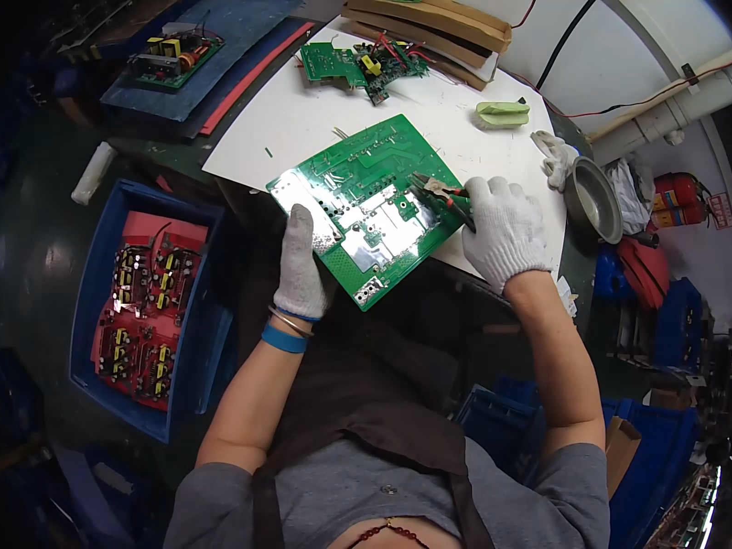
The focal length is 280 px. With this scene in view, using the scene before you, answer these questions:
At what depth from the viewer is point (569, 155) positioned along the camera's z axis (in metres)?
0.455

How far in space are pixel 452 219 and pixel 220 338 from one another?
69.6cm

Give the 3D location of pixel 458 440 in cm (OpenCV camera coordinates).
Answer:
(9.6, 17.5, 24.9)

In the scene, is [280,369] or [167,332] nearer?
[280,369]

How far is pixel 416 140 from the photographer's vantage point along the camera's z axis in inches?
13.17

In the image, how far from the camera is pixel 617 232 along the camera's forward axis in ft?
1.339

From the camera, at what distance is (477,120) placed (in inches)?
16.89

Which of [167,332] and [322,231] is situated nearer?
[322,231]

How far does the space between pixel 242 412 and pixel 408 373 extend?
0.300 metres

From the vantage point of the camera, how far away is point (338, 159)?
30.0 cm

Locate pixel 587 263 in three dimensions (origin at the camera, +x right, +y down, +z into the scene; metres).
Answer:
(0.455, -0.031, 0.448)

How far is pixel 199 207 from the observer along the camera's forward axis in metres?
0.514

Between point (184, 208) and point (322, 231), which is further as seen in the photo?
point (184, 208)

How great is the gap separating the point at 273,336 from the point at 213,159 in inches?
10.28

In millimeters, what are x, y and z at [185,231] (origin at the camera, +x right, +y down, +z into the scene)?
(-418, -105, 550)

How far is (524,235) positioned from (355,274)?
176 millimetres

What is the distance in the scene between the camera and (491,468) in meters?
0.221

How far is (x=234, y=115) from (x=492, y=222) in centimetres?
38.9

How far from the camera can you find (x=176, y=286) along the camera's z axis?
53.5 centimetres

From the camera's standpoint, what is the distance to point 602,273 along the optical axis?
1.059m

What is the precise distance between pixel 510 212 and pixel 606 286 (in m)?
1.378
